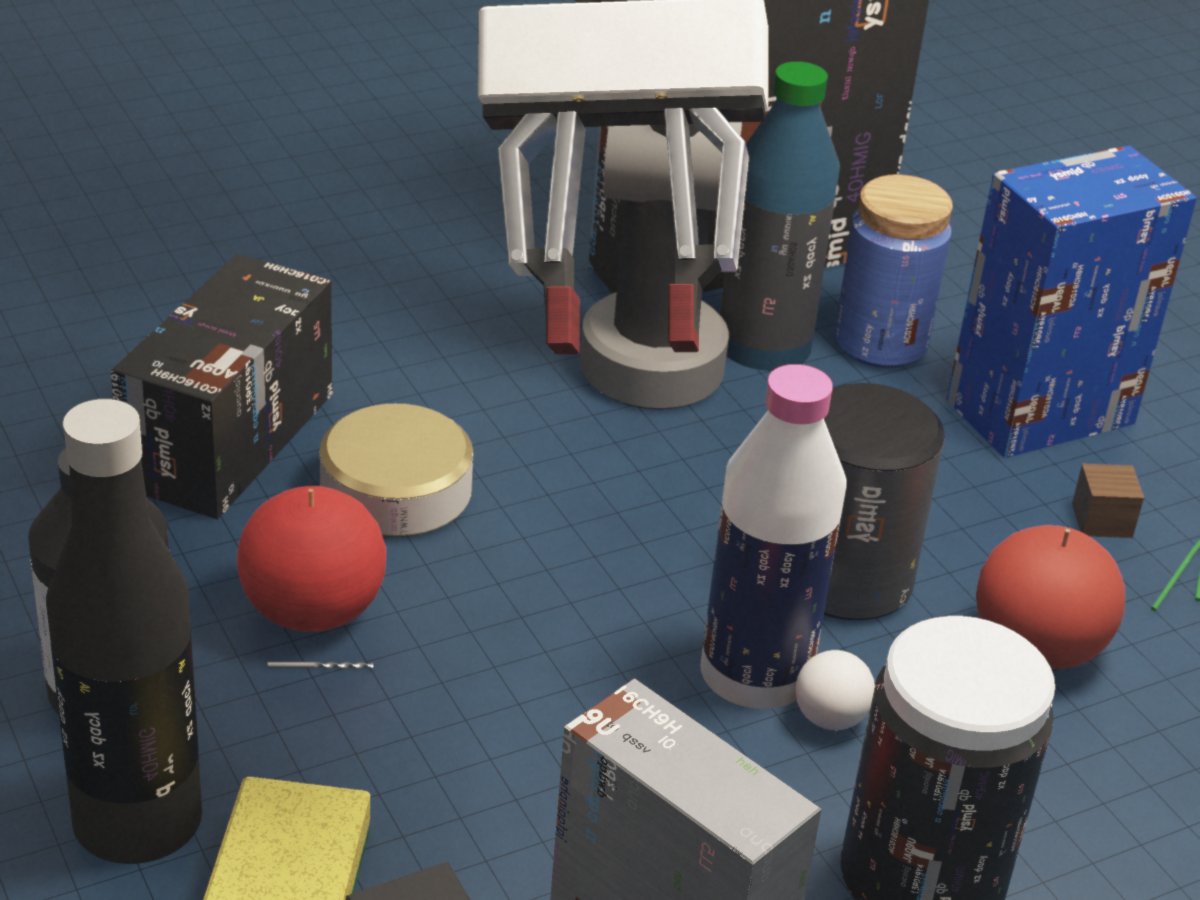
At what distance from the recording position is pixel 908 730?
911 mm

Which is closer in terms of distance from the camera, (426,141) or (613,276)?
(613,276)

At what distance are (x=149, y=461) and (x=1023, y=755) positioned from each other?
0.518 metres

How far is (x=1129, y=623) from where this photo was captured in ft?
3.803

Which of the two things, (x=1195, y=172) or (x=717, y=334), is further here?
(x=1195, y=172)

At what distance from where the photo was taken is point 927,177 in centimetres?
153.7

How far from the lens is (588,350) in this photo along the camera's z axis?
1288 millimetres

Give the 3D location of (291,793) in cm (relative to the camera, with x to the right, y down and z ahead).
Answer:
(-14.2, 15.9, 98.2)

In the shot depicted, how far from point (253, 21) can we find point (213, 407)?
2.029 feet

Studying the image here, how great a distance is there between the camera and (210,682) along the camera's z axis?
1.074 m

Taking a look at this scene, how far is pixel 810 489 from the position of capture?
100.8 centimetres

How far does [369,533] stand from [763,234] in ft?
1.089

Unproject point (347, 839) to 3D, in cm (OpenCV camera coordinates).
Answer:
(-11.4, 17.6, 96.2)

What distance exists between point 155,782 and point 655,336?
0.452 meters

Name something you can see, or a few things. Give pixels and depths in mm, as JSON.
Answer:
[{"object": "box", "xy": [1067, 298], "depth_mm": 1211}, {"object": "bottle", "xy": [774, 546], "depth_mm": 1022}]

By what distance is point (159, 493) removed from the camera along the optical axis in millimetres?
1182

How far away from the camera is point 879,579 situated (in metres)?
1.125

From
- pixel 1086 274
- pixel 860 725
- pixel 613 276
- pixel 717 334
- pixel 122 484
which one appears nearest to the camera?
pixel 122 484
